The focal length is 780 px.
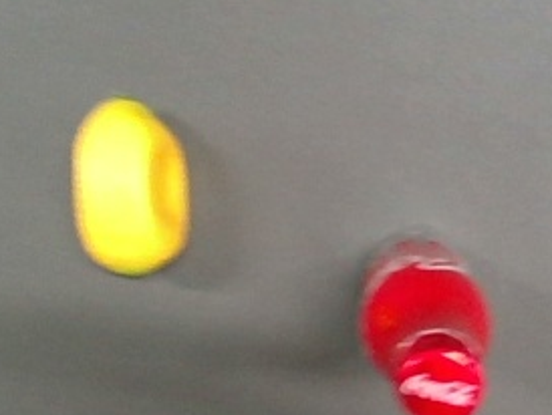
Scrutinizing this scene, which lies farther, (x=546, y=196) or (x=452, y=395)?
(x=546, y=196)

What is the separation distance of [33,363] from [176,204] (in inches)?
4.83

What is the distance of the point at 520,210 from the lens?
40.2cm

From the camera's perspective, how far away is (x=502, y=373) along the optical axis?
41.1cm

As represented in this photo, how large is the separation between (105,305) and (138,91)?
0.375 ft

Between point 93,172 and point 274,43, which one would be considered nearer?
point 93,172

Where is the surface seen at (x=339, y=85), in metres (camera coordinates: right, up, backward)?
(0.034, 0.063, -0.405)

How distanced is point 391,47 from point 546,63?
0.266 ft

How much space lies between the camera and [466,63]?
1.304 feet

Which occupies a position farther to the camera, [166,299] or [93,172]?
[166,299]

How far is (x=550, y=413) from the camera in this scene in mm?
410

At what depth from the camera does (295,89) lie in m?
0.408

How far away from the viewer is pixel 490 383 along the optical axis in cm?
41.2

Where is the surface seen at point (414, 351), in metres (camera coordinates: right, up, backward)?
(0.042, -0.044, -0.232)

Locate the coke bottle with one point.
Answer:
(428, 323)

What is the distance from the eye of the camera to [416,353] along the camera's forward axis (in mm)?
231

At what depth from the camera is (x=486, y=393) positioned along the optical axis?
1.356 ft

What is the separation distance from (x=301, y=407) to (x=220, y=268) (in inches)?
3.49
